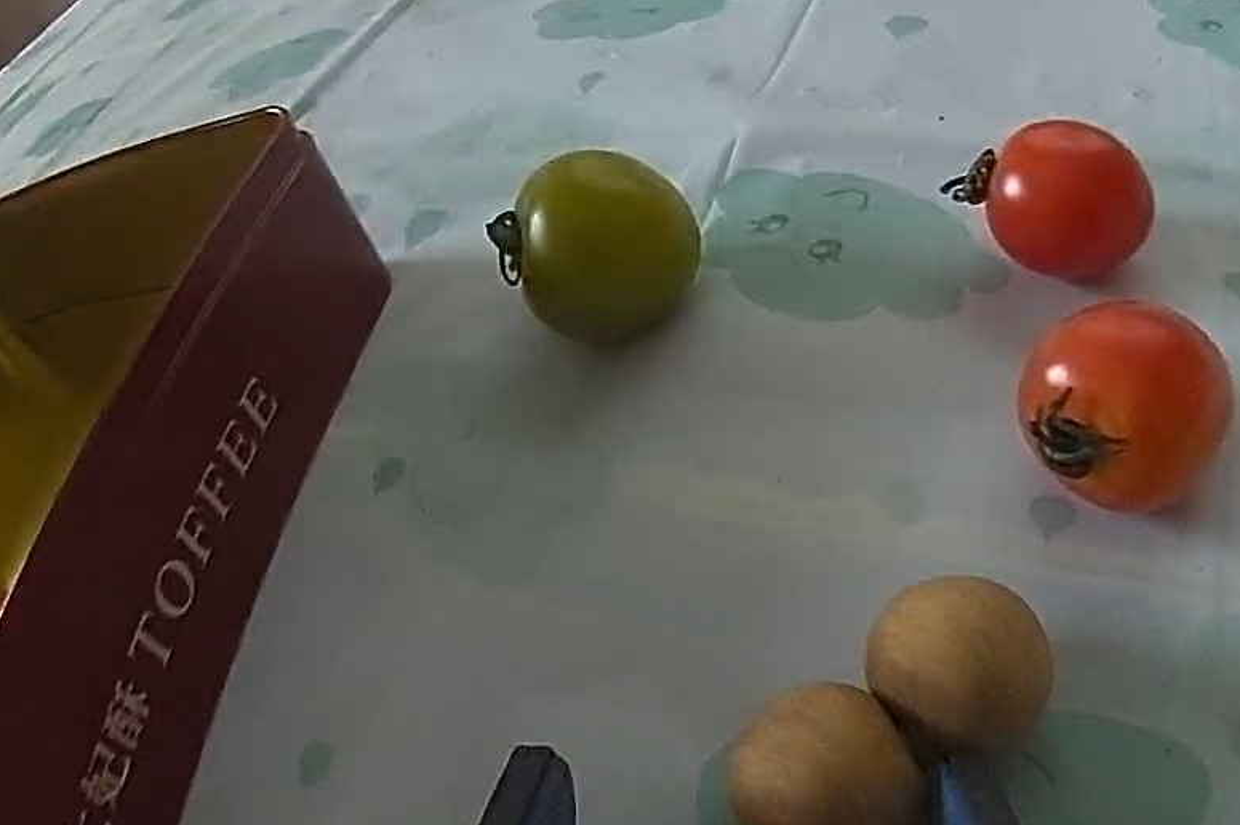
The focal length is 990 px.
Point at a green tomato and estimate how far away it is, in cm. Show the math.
Pixel: (600, 245)
Edge pixels: (526, 299), (676, 187)
Span in pixels = sqrt((676 - 526)**2 + (299 - 187)**2) = 187 px
Real span ~ 3.5 cm
Distance = focal length * real span / span in pixels = 990 * 3.5 / 187 = 18.5 cm
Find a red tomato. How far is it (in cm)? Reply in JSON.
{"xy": [1125, 397], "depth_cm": 12.9}
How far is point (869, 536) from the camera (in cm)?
15.5
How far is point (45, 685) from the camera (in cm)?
12.1
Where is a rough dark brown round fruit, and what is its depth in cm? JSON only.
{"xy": [823, 773], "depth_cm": 11.3}
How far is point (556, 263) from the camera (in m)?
0.171
